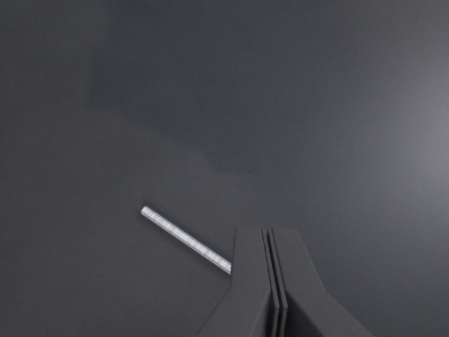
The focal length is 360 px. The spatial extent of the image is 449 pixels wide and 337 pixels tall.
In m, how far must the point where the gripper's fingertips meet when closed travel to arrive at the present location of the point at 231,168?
0.061

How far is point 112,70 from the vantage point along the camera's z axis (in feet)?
0.636

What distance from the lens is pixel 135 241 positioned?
0.157 metres

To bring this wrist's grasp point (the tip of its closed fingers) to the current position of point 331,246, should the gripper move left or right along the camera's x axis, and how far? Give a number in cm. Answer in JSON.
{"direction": "right", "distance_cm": 3.2}

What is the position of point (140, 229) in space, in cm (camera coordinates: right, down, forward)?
(-3.7, 2.7, 15.9)

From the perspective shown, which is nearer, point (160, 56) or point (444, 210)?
point (444, 210)

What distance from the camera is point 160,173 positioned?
169 millimetres

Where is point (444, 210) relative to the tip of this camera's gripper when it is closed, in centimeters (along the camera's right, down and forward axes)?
(8.1, -0.8, 4.1)

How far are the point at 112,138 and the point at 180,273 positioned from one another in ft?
0.244

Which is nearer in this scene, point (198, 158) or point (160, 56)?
point (198, 158)

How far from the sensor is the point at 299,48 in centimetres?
19.2

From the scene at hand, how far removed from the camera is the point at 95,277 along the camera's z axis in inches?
5.97

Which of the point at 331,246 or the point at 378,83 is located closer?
the point at 331,246

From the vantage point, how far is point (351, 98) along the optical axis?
0.585ft

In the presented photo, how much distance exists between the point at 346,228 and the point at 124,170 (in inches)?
4.05

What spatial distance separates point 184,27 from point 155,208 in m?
0.105

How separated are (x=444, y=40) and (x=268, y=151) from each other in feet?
0.369

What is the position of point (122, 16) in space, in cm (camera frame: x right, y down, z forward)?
(-5.9, -8.8, 20.9)

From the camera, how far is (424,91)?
0.583 feet

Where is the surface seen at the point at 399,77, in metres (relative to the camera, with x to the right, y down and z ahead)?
(0.088, -0.046, 0.182)

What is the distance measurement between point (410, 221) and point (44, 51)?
20.6 centimetres

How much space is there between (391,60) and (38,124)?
184 millimetres

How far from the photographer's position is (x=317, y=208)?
158 millimetres

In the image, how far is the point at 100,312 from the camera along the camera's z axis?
146mm
